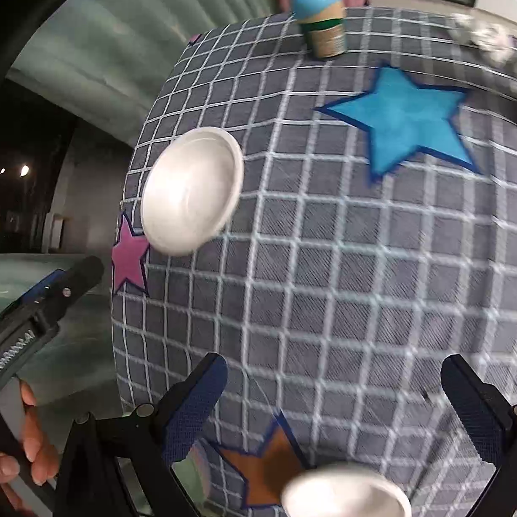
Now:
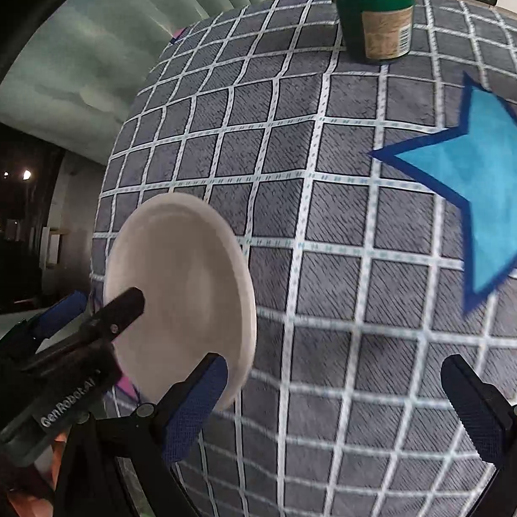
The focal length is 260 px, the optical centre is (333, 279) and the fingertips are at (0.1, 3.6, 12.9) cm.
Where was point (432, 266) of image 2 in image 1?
[345, 161]
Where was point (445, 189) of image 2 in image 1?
[357, 122]
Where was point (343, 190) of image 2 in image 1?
[298, 127]
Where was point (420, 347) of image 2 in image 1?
[340, 208]
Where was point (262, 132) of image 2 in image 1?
[254, 102]
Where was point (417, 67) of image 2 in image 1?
[349, 59]
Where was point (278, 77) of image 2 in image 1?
[265, 71]
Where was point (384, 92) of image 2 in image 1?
[326, 75]
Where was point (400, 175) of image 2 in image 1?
[330, 118]
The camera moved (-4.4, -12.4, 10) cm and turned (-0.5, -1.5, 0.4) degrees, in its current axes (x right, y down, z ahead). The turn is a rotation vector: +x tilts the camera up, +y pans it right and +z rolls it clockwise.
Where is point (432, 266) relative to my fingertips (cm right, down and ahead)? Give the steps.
Same point in image 1: (345, 161)
Lens distortion: too large to triangulate
Estimated depth ≈ 16.2 cm
Right of the camera ≈ 6.5 cm
Down from the camera ≈ -0.9 cm
From the fingertips = (right, down, depth) - fingertips = (6.5, -0.9, 16.2) - (0.1, 3.6, 12.9) = (6.4, -4.5, 3.3) cm
Would the fingertips close on that exact spot? no
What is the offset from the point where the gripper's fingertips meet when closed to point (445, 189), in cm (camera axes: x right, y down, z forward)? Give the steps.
Same point in image 1: (357, 122)
Lens distortion: too large to triangulate
Estimated depth ≈ 15.6 cm
Right of the camera ≈ 7.6 cm
Down from the camera ≈ -6.1 cm
From the fingertips = (right, down, depth) - fingertips = (7.6, -6.1, 15.6) - (0.1, 3.6, 12.9) = (7.5, -9.7, 2.7) cm
Would the fingertips close on that exact spot? no
